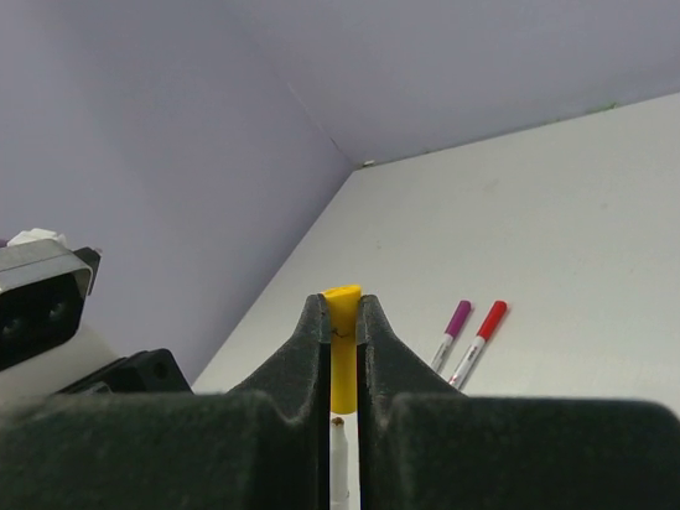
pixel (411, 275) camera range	59.9 centimeters
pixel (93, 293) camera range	71.5 centimeters
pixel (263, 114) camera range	89.0 centimeters
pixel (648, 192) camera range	44.9 centimeters
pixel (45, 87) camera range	68.0 centimeters
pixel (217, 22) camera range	83.7 centimeters
